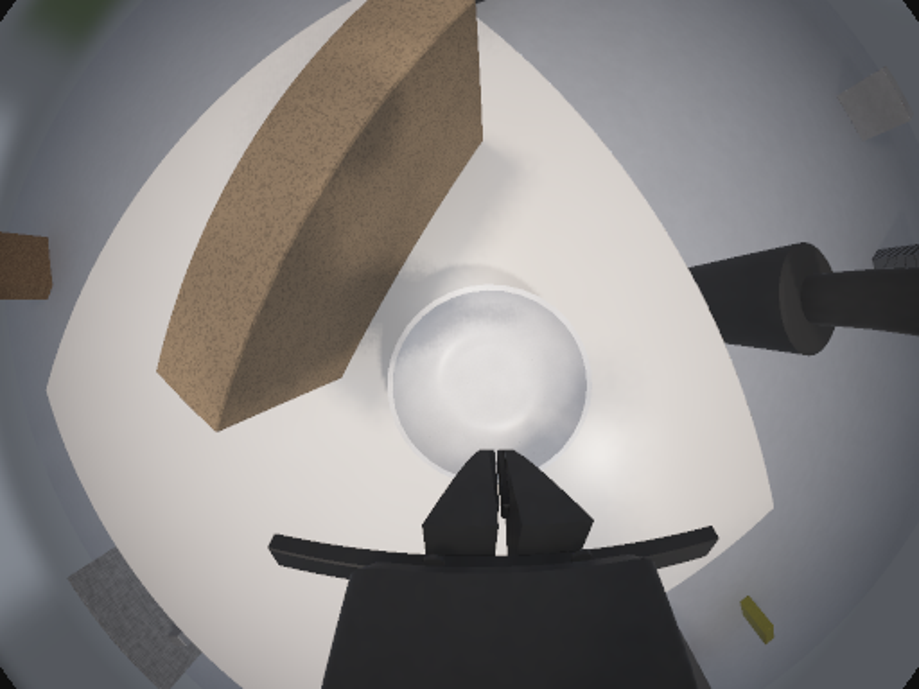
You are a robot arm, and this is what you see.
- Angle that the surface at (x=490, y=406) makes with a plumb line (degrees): 90
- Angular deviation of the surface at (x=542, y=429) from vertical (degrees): 44
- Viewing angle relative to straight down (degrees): 6
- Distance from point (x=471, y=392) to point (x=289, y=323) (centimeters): 12.2
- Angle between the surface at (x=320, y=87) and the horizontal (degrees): 0
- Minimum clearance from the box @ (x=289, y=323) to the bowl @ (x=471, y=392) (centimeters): 2.7
